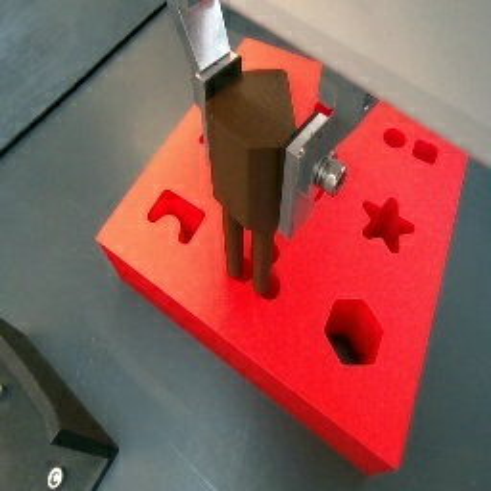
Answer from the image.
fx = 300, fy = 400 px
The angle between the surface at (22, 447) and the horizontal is 1°.
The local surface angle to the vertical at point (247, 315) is 90°.
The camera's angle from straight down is 32°.
